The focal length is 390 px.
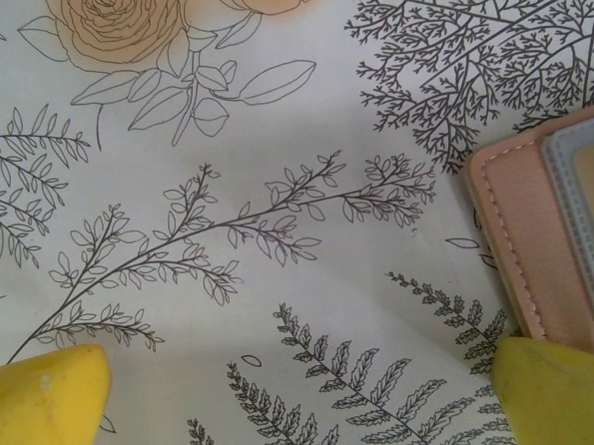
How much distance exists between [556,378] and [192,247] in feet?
0.27

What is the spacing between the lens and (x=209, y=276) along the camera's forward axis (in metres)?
0.10

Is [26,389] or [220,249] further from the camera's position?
[220,249]

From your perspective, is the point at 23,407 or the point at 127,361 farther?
the point at 127,361

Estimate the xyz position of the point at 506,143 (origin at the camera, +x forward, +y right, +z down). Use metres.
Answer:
(0.090, 0.049, -0.018)

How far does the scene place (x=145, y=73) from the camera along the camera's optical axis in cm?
10.0

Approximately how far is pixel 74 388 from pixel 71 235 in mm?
40

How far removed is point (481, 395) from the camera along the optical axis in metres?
0.09

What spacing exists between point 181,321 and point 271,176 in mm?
44

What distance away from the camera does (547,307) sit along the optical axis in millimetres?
90

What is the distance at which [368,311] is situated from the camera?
0.10 meters

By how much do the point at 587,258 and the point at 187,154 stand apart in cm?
9.8

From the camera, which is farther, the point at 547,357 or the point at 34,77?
the point at 34,77

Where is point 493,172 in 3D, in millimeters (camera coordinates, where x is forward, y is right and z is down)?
(90, 46, -12)

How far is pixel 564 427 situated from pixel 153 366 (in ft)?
0.30

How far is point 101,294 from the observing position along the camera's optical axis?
3.99 inches

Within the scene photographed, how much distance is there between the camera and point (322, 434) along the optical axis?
0.319ft

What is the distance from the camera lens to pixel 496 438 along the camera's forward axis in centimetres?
9.4

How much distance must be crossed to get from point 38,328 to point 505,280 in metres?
0.12

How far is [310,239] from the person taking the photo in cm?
9.7

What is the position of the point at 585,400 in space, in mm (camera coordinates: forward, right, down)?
(66, 49, 30)
